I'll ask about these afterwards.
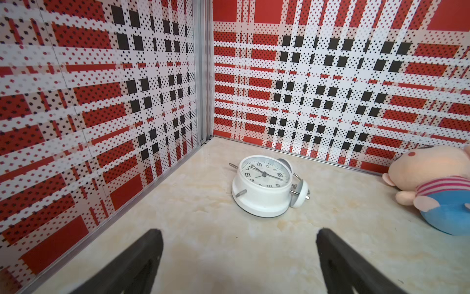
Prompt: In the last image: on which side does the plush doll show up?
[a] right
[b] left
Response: a

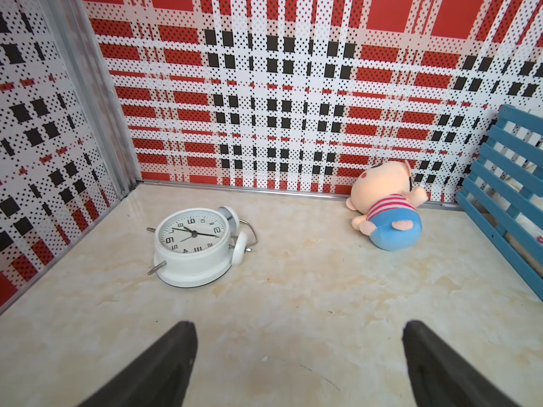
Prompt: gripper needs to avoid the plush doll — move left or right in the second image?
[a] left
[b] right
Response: a

